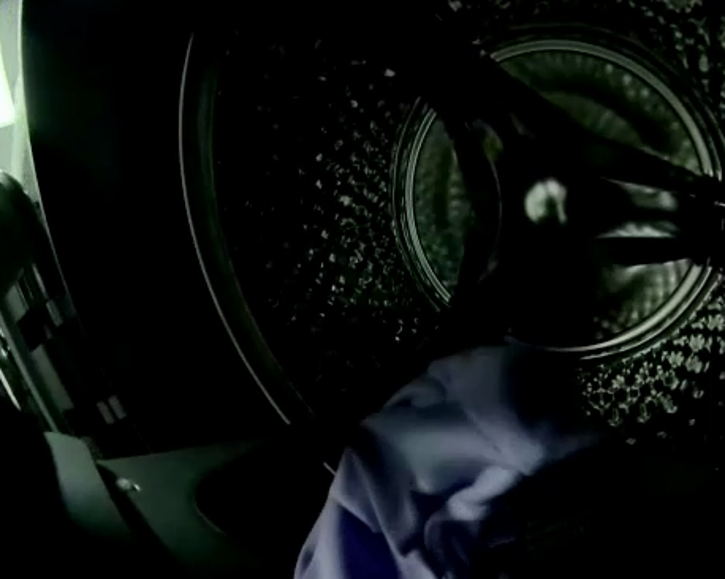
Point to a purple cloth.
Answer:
(402, 548)

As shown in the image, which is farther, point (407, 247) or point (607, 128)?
point (407, 247)

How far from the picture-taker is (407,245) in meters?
0.46

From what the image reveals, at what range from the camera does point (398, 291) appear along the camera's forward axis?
421 mm

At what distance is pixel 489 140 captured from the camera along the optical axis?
29.7 cm

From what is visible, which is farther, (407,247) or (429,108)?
(407,247)

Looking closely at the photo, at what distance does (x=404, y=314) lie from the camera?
410mm

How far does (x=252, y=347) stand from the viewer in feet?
0.56

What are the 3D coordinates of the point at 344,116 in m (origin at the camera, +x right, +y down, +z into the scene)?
(-0.032, -0.228, 0.288)

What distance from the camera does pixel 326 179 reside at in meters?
0.32

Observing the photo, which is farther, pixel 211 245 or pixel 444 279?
pixel 444 279

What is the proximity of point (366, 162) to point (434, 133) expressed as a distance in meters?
0.13

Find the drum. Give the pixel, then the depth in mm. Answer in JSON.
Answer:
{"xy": [323, 231], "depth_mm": 332}

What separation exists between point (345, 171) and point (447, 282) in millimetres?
268

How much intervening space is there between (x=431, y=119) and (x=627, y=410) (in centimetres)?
51.7

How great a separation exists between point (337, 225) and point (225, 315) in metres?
0.22

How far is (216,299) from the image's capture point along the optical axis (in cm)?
16.0

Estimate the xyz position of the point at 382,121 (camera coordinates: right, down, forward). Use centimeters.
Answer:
(2.0, -25.9, 33.2)

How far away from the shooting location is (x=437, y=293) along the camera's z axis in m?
0.45
